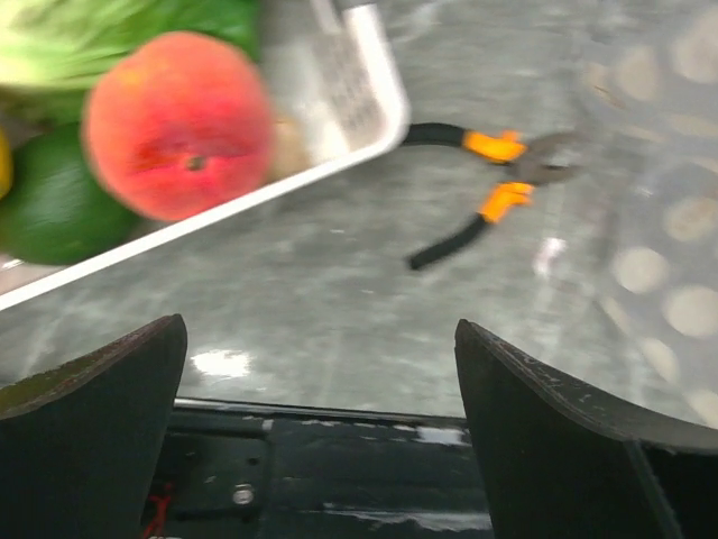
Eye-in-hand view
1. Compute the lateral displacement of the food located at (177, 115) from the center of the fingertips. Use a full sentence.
Measured left/right from the fingertips, the food located at (177, 115) sits 5.8cm to the left.
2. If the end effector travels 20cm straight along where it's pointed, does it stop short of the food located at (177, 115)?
no
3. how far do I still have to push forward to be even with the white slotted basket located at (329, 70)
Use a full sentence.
To be level with the white slotted basket located at (329, 70), the gripper must still advance 18.2cm.
